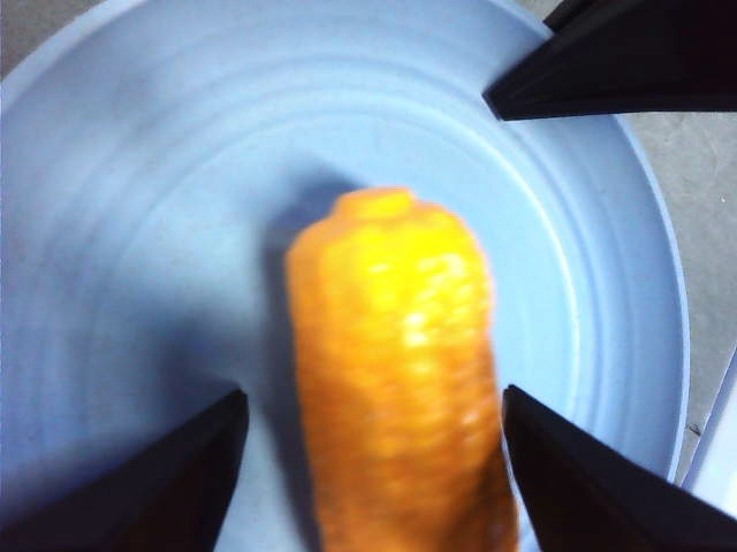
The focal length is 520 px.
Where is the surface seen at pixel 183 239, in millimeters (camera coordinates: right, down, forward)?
(-46, -9, 125)

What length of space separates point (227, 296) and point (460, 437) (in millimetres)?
66

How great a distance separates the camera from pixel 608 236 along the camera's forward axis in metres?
0.18

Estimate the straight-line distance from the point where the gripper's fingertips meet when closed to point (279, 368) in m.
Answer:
0.03

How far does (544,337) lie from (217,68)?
131 mm

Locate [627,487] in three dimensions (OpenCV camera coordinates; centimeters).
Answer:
(3.7, 3.1, 7.8)

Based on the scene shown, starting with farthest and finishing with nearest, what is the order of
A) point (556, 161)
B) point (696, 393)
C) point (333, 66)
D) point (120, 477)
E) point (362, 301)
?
point (696, 393) > point (556, 161) > point (333, 66) > point (362, 301) > point (120, 477)

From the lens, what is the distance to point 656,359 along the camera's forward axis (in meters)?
0.18

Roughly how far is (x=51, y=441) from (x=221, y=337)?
0.134ft

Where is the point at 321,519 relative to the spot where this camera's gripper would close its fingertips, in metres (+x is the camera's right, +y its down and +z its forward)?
(-0.013, 0.023, -0.010)

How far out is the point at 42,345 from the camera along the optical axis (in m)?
0.11

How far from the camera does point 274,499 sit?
135mm

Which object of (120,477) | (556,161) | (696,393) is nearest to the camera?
(120,477)

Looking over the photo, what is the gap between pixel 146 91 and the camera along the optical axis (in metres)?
0.11

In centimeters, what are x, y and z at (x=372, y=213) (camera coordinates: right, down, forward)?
(-0.1, -1.4, 11.3)

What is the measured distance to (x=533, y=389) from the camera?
17.7 cm

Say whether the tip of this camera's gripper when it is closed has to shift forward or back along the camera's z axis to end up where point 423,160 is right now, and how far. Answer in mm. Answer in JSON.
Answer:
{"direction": "forward", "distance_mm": 35}

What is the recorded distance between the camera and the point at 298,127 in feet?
0.45

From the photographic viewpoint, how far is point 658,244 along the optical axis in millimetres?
174

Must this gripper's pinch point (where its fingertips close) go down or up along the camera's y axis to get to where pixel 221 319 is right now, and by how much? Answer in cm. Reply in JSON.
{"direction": "up", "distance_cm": 1.9}

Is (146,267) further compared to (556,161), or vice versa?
(556,161)

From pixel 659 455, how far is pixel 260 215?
0.506ft

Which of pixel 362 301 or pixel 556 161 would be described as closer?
pixel 362 301

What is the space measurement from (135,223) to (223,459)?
56 millimetres

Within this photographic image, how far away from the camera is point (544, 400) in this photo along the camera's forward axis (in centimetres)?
17.8

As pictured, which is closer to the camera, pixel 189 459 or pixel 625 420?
pixel 189 459

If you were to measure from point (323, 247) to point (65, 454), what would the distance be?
6.9 cm
